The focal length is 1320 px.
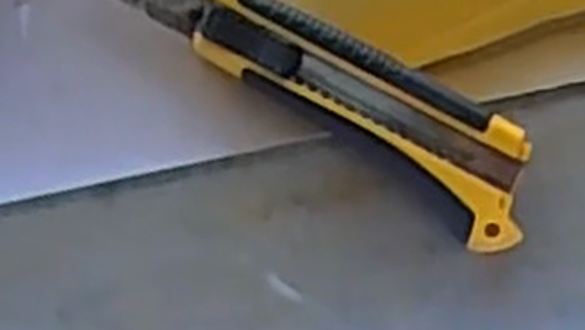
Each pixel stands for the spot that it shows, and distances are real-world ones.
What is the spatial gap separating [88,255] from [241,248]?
0.053 metres

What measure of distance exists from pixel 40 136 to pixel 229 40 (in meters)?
0.075

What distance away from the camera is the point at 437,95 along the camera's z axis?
448mm

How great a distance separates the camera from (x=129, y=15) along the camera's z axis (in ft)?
1.520

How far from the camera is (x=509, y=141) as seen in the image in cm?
44.3

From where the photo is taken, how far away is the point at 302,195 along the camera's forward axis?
1.531 feet

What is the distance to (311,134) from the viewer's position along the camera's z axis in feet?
1.519

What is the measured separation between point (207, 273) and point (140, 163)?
4.5cm

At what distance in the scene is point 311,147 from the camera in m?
0.470

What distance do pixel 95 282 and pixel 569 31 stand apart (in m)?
0.191

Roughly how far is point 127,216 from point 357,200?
8.1cm

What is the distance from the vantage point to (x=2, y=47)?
47.1 centimetres

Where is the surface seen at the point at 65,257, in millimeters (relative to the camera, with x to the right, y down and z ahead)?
(-79, 32, 464)

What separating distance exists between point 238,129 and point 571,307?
133 mm

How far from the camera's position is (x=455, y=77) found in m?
0.474

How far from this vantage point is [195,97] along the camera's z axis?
0.463m

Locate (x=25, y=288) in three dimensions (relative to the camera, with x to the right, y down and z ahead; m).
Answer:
(-0.093, 0.043, 0.463)

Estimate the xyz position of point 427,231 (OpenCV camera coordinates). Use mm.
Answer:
(48, 23, 465)
